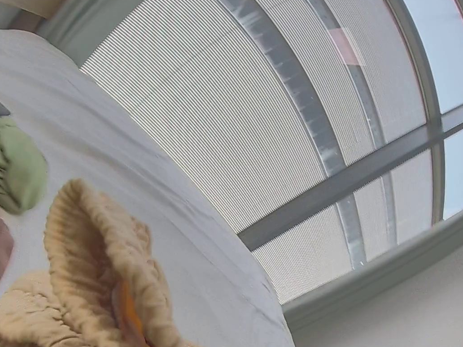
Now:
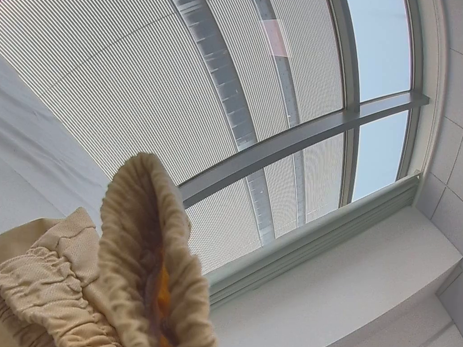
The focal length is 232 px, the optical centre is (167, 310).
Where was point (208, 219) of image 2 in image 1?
[302, 242]
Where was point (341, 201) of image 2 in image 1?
[433, 219]
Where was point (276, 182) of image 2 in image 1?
[365, 200]
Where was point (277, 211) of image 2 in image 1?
[368, 231]
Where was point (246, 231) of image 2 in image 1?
[336, 253]
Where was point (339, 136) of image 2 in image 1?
[426, 151]
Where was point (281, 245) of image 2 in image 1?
[372, 267]
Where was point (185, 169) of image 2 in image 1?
[280, 194]
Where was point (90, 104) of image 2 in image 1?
[192, 139]
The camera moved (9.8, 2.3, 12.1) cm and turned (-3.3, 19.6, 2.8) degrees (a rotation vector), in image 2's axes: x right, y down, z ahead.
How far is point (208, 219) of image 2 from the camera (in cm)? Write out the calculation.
In image 1: (302, 242)
Lens distortion: too large to triangulate
Depth ~ 149.7 cm
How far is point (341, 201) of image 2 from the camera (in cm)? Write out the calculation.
In image 1: (433, 219)
Lens distortion: too large to triangulate
Depth ~ 166.7 cm
